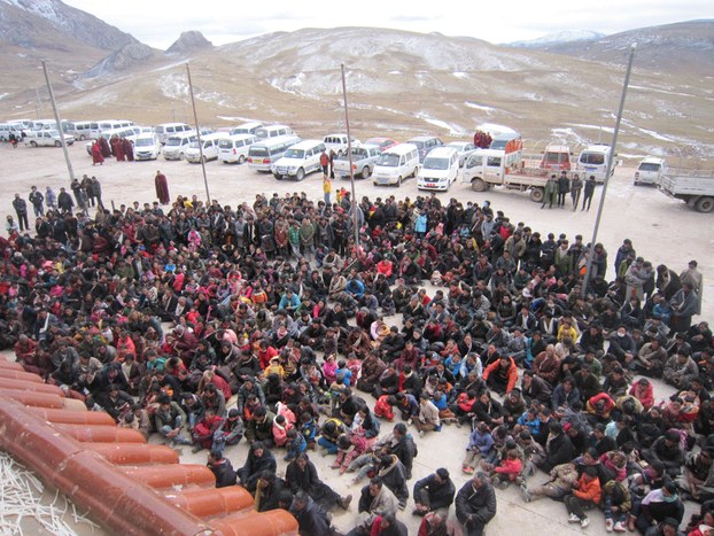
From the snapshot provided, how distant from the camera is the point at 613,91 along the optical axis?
69.0 metres

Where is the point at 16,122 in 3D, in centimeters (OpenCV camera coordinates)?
(-2875, -1231, 4119)

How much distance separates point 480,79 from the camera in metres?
75.1

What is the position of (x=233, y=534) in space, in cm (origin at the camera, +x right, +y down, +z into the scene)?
(-69, 148, 271)

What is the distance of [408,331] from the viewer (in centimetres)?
978

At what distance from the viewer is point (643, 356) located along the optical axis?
888 centimetres

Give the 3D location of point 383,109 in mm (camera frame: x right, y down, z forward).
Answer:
(3121, -18326, 56406)

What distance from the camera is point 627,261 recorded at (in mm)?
11523

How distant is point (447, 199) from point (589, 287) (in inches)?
422

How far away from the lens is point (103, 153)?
31.8 meters

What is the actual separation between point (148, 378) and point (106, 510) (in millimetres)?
6510

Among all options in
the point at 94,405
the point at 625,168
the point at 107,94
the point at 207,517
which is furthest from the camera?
the point at 107,94

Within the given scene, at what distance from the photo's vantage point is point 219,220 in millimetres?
15414

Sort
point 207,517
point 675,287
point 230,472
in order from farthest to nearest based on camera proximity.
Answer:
point 675,287 > point 230,472 > point 207,517

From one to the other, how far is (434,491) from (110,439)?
13.5ft

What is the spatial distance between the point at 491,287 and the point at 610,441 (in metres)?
5.73

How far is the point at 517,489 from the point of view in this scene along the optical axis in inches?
261

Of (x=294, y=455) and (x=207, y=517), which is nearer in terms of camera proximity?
(x=207, y=517)

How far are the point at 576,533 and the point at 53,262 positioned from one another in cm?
1412

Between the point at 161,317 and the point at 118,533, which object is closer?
the point at 118,533

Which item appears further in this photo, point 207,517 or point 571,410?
point 571,410

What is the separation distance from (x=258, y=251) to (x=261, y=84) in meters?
69.1

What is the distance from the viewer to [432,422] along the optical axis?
7.78m
